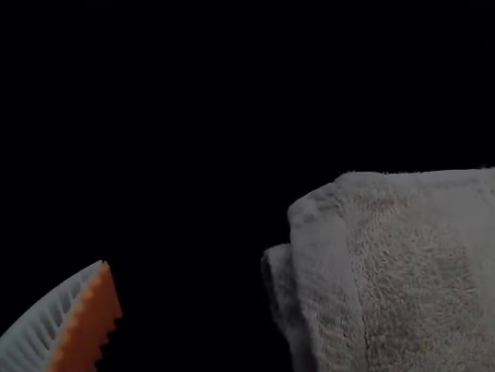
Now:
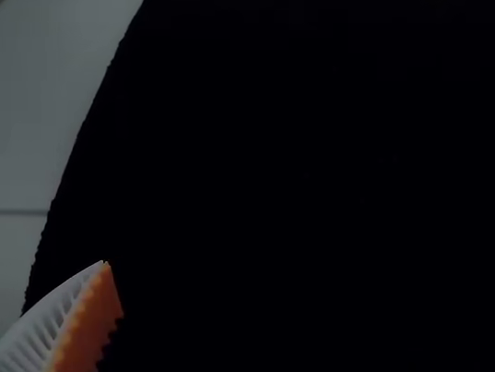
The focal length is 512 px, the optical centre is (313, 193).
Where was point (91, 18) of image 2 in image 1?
out of view
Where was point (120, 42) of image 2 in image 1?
out of view
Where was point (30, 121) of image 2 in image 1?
out of view
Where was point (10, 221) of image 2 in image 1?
out of view
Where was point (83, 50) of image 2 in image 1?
out of view
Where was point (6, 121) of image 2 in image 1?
out of view
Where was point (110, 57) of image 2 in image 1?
out of view
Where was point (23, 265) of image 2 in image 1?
out of view
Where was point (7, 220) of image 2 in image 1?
out of view
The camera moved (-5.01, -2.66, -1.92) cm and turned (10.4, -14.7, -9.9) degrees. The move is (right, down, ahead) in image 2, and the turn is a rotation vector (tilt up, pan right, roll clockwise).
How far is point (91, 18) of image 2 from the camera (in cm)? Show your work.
Same point in image 1: out of view, so can't triangulate
Depth by eye: about 43.5 cm
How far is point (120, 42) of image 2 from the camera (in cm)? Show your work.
Same point in image 1: out of view, so can't triangulate
Depth by eye: about 38.5 cm
